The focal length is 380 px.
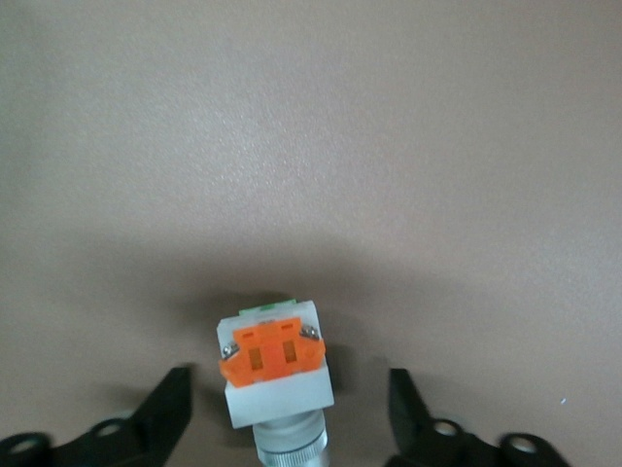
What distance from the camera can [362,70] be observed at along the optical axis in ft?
0.504

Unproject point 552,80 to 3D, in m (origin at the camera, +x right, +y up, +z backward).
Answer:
(0.104, 0.069, -0.163)

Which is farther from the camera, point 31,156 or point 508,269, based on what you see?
point 508,269

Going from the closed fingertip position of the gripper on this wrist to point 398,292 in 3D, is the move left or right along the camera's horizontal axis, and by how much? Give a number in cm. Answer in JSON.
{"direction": "right", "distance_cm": 4.7}

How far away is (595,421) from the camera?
175 millimetres

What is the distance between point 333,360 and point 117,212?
10.6cm

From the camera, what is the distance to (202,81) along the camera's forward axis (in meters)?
0.147

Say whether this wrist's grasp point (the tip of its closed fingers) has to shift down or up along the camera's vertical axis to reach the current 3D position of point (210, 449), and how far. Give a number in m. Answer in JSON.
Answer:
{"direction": "down", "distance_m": 0.027}

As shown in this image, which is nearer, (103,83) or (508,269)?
(103,83)

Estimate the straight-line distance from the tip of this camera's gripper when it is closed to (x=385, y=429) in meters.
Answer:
0.047

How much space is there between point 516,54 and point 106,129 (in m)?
0.172

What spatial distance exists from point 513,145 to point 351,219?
0.078 meters

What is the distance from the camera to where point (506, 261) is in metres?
0.166

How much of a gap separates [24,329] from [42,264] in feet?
0.087

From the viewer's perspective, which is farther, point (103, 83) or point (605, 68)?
point (605, 68)

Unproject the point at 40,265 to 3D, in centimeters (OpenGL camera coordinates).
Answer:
(-10.6, -1.1, -14.5)

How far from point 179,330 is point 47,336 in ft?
0.166

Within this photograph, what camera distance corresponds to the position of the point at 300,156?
0.502ft

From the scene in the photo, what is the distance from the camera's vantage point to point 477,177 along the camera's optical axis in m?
0.162

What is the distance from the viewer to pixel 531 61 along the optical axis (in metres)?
0.161

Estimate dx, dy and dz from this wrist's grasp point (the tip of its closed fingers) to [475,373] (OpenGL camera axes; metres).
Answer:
(0.083, 0.002, -0.003)

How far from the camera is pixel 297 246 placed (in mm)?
155

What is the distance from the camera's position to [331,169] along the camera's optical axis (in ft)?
0.508

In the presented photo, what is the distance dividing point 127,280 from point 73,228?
29 mm

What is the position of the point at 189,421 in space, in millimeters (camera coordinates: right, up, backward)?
(-51, -74, -151)
